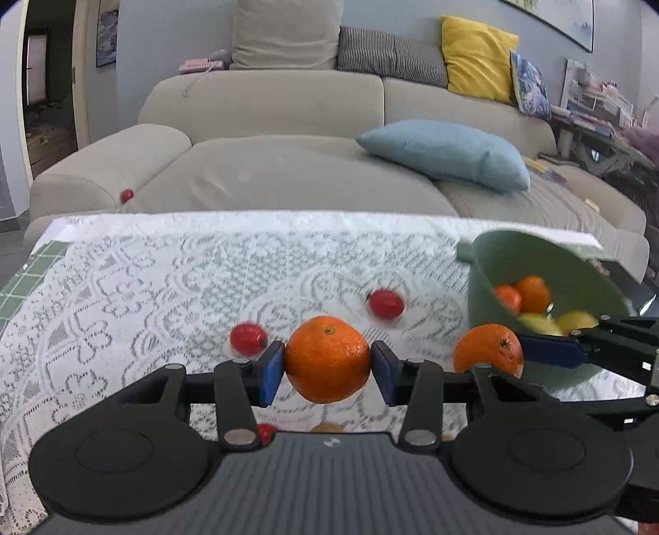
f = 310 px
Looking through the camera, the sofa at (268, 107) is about 1016 millimeters away.
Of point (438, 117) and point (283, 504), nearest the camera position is point (283, 504).
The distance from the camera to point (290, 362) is 138 millimeters.
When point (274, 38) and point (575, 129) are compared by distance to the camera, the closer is point (274, 38).
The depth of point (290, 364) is 138 millimeters.
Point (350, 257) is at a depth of 389 millimeters.
